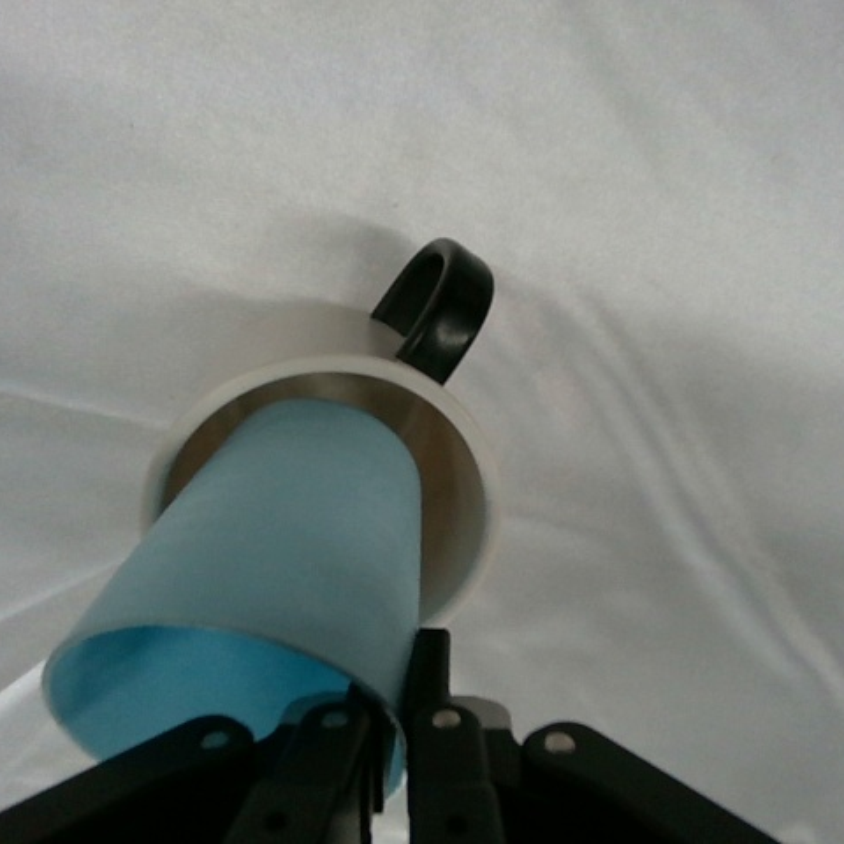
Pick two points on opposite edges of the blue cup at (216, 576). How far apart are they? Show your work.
Real size ≈ 7.0 cm
Endpoints: (101, 592), (420, 549)
Size in the image = √((420 - 101)² + (592 - 549)²) = 322 px
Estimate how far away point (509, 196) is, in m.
0.243
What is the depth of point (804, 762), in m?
0.395
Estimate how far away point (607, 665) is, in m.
0.335
